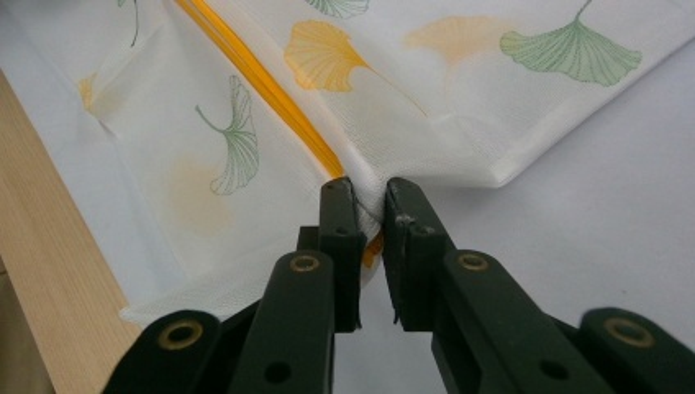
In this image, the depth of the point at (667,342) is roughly 2.1 in.
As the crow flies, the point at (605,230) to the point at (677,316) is 1.4 in.
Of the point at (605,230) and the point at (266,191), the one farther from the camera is the point at (266,191).
